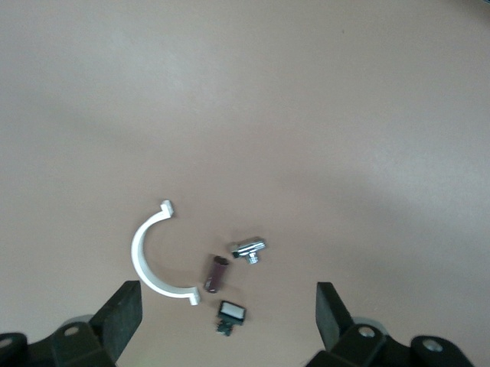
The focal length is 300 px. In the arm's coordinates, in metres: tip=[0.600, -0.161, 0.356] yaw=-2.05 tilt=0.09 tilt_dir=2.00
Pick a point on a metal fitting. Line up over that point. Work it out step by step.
Metal fitting: at (246, 248)
Spot straight below the gripper: (252, 190)
Offset right in the picture ≈ -0.012 m
Offset up in the picture ≈ -0.102 m
Picture right, in the arm's axes = (cos(yaw), sin(yaw)) = (cos(-2.05), sin(-2.05)) = (-0.461, -0.887)
Picture up, in the arm's axes = (-sin(yaw), cos(yaw)) = (0.887, -0.461)
Move = offset right · picture right + offset up · picture up = -0.012 · (-0.461, -0.887) + (-0.102) · (0.887, -0.461) = (-0.085, 0.058) m
Goal = tip + move = (0.600, -0.161) + (-0.085, 0.058) = (0.515, -0.103) m
Distance to move = √((-0.085)² + 0.058²) = 0.103 m
Lined up already (within 0.02 m)? 0.103 ≥ 0.02, so no
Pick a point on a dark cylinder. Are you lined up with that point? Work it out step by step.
Dark cylinder: at (220, 263)
Spot straight below the gripper: (252, 190)
Offset right in the picture ≈ -0.059 m
Offset up in the picture ≈ -0.129 m
Picture right, in the arm's axes = (cos(yaw), sin(yaw)) = (cos(-2.05), sin(-2.05)) = (-0.461, -0.887)
Picture up, in the arm's axes = (-sin(yaw), cos(yaw)) = (0.887, -0.461)
Move = offset right · picture right + offset up · picture up = -0.059 · (-0.461, -0.887) + (-0.129) · (0.887, -0.461) = (-0.087, 0.112) m
Goal = tip + move = (0.600, -0.161) + (-0.087, 0.112) = (0.513, -0.049) m
Distance to move = √((-0.087)² + 0.112²) = 0.142 m
Lined up (within 0.02 m)? 0.142 ≥ 0.02, so no
